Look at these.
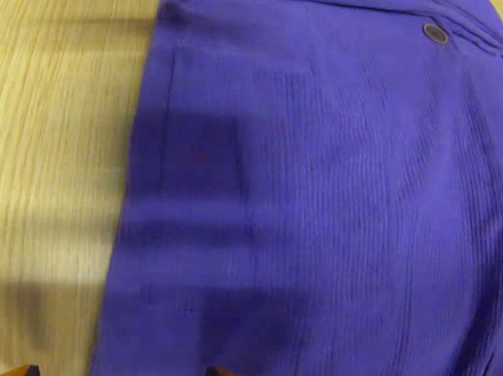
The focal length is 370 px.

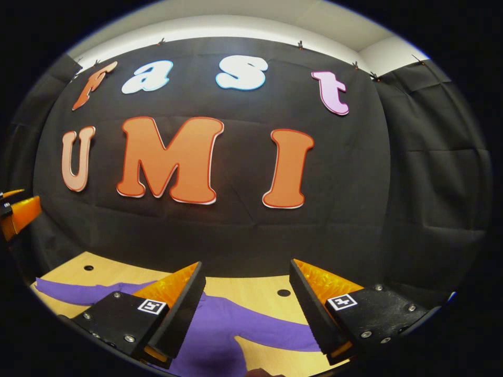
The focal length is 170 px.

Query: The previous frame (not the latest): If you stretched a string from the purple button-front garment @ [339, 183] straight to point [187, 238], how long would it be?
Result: Around 3.1 in
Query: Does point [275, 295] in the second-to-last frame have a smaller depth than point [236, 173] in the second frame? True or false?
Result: True
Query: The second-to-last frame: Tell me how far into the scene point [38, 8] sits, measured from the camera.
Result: Around 6.0 in
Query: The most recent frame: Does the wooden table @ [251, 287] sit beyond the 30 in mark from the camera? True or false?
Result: False
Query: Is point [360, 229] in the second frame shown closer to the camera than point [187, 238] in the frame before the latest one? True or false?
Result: False
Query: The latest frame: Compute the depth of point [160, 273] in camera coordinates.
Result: Around 22.9 in
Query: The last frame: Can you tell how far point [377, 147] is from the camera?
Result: Around 23.6 in
